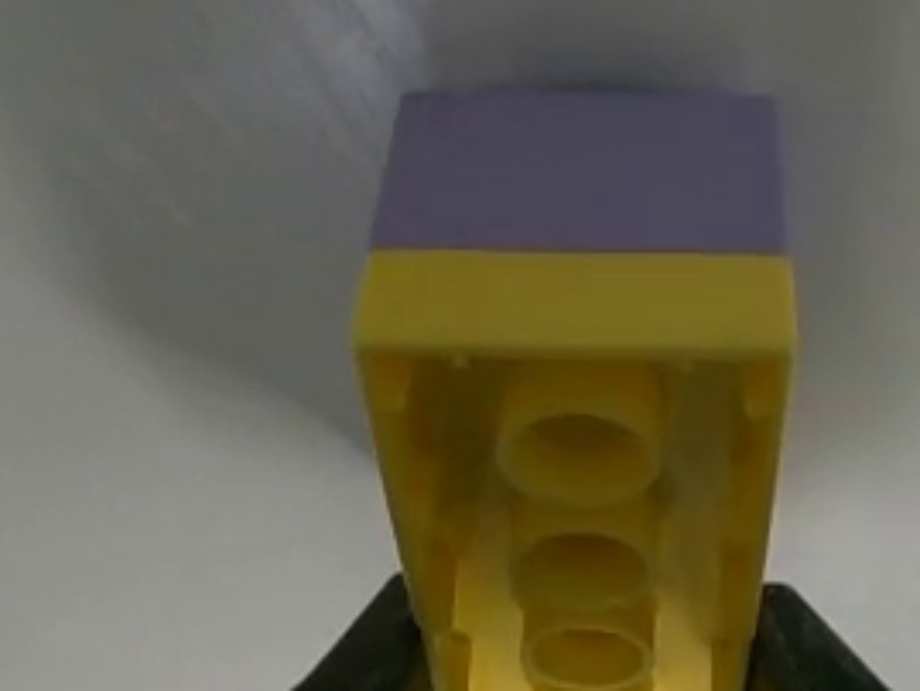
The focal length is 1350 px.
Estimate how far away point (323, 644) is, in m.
0.192
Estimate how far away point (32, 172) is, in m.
0.125
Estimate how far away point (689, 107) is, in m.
0.110
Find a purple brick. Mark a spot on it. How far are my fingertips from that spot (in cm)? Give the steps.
Where the fingertips would meet: at (591, 599), depth: about 14.9 cm
Purple brick: at (579, 172), depth: about 10.5 cm
Ahead = object depth - fingertip depth = 10.5 - 14.9 = -4.4 cm
Right of the fingertips: about 0.0 cm
Down from the fingertips: about -4.0 cm
Straight-line distance = sqrt(ahead^2 + right^2 + down^2) = sqrt((-4.4)^2 + 0.0^2 + (-4.0)^2) = 5.9 cm
